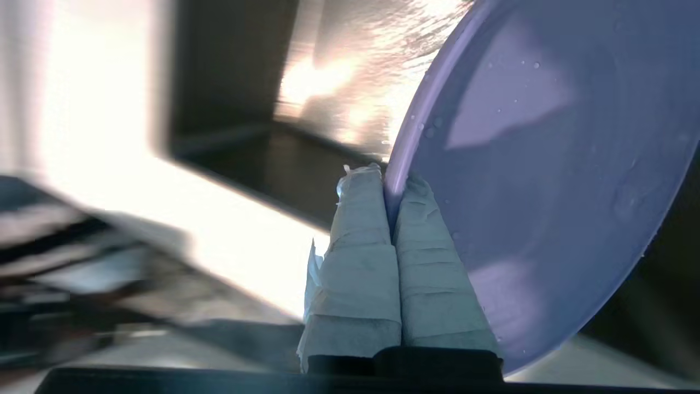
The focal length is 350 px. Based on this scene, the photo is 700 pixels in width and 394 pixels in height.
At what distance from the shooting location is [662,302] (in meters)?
0.290

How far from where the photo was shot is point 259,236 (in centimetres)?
33.1

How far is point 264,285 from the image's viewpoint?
1.078ft

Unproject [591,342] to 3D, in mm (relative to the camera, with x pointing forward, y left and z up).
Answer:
(269, -187, -112)

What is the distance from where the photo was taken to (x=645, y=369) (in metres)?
0.261

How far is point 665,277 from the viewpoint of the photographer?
302mm

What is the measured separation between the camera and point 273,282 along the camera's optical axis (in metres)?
0.325

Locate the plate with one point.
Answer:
[547,164]

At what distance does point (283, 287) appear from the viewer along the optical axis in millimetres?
323

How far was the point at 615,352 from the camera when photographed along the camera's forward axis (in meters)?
0.267
